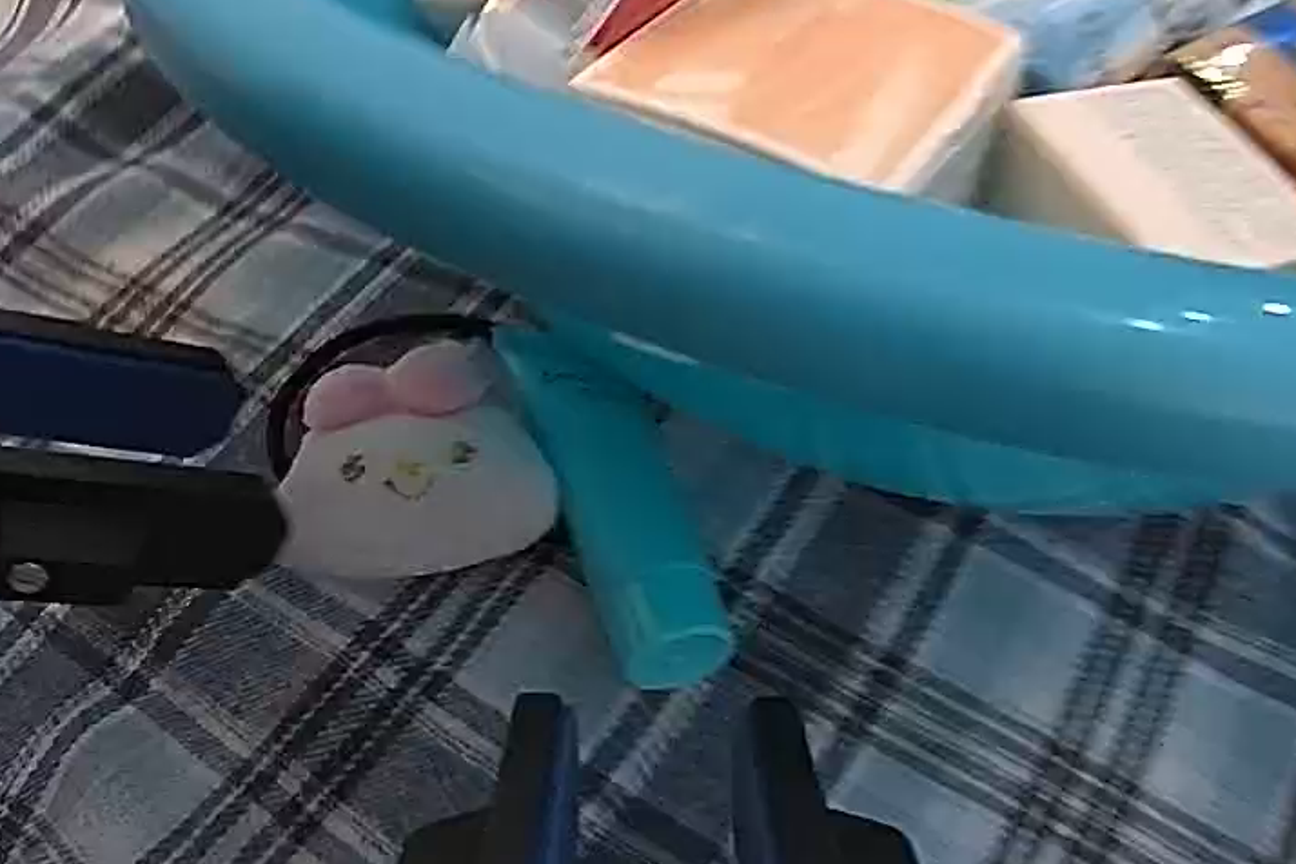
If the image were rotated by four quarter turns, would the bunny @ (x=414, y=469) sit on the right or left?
left
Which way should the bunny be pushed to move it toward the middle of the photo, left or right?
right
